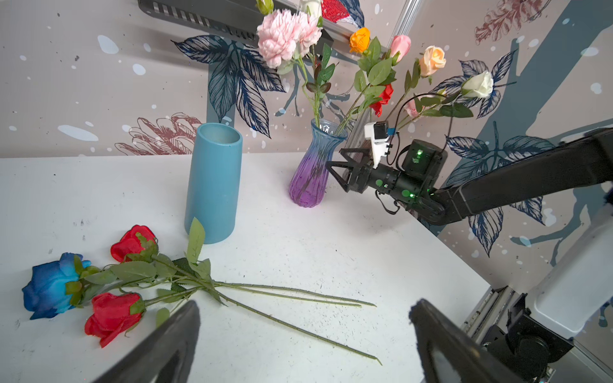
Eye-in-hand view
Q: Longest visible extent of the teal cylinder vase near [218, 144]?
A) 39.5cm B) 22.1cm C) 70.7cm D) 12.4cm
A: B)
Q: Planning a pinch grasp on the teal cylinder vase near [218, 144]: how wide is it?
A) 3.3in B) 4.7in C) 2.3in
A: A)
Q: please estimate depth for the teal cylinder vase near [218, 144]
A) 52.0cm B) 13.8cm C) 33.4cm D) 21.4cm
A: C)
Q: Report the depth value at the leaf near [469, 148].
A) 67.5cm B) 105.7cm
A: A)
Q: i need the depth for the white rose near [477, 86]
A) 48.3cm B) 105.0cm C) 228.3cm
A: A)
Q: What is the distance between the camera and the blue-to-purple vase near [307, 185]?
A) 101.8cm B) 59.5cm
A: B)
